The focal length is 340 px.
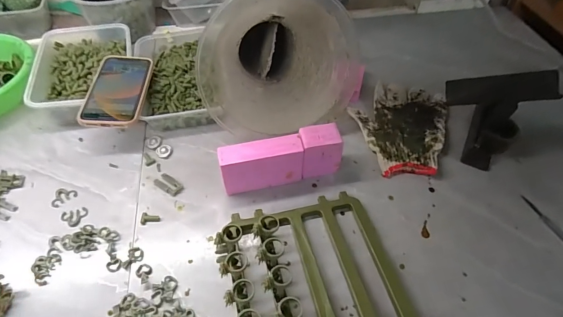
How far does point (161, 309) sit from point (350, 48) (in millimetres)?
400

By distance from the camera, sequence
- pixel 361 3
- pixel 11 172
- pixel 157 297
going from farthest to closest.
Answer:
pixel 361 3, pixel 11 172, pixel 157 297

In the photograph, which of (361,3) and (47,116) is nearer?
(47,116)

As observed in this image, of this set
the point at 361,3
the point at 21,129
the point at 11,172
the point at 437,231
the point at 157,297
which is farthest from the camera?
the point at 361,3

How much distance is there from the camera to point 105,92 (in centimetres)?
50.0

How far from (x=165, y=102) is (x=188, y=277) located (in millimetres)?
290

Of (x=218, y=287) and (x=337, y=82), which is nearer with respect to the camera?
(x=218, y=287)

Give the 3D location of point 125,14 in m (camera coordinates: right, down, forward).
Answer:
(-0.297, -0.274, 0.643)

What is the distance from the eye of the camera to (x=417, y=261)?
40.9cm

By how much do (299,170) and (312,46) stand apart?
19.3 cm

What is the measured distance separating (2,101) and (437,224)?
2.276 feet

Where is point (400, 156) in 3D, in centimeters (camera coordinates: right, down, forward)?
(17.9, -0.2, 50.6)

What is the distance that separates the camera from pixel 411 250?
419mm

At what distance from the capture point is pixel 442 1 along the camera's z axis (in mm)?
797

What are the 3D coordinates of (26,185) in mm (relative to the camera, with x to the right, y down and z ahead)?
(-358, 38, 475)

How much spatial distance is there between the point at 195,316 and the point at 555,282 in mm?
415

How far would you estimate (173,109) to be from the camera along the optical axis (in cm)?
54.9

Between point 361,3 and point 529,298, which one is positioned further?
point 361,3

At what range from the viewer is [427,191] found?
48.0cm

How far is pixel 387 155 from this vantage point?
0.51m

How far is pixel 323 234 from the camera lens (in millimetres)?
434

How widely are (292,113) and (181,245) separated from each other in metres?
0.25

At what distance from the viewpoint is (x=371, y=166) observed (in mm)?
502
